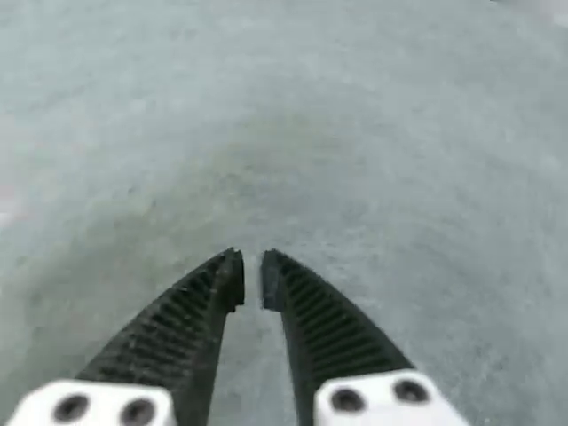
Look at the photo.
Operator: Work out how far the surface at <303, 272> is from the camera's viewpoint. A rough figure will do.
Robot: 12 centimeters
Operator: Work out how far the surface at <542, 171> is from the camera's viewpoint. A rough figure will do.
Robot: 33 centimeters
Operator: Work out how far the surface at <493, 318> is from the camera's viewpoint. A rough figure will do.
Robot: 30 centimeters
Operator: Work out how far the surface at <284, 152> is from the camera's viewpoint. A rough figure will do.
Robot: 30 centimeters
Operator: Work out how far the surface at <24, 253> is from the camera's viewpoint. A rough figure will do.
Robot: 26 centimeters
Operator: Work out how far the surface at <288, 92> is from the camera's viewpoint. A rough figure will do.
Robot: 32 centimeters
